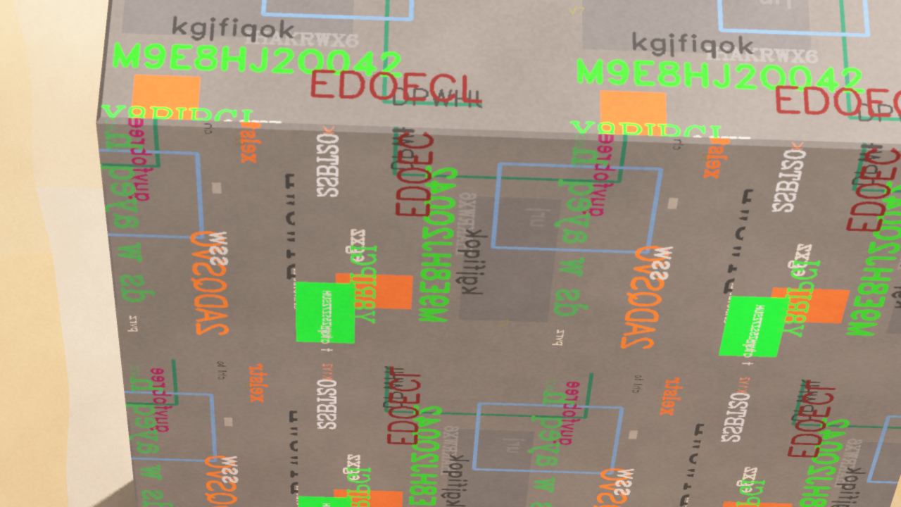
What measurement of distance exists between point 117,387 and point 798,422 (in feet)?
0.69

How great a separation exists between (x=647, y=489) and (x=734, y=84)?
118 millimetres

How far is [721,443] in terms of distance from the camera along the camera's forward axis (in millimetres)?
575

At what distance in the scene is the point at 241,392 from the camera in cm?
56.2

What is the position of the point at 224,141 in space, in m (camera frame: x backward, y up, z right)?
(-0.495, 0.019, -0.038)

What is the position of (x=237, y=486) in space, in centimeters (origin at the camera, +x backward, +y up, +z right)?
(-59.2, -4.6, -4.2)

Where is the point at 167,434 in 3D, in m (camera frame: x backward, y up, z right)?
(-0.575, -0.035, -0.055)

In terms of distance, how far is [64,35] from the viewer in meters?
0.78

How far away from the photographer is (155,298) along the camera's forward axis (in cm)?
53.5

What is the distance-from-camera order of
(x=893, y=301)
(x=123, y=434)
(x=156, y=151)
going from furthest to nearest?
(x=123, y=434)
(x=893, y=301)
(x=156, y=151)

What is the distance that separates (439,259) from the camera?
524 millimetres

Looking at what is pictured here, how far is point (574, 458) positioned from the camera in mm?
581

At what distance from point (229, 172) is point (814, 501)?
15.6 centimetres

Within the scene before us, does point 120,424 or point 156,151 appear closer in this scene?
point 156,151

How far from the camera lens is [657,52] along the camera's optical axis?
50.3cm

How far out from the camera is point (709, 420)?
0.57m

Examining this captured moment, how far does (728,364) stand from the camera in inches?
21.70

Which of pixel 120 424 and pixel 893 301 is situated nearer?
pixel 893 301

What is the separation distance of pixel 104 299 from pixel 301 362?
0.614 feet

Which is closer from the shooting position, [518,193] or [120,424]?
[518,193]

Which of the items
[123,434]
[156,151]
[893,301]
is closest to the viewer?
[156,151]

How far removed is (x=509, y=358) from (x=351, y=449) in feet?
0.15

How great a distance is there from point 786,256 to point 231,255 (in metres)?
0.10
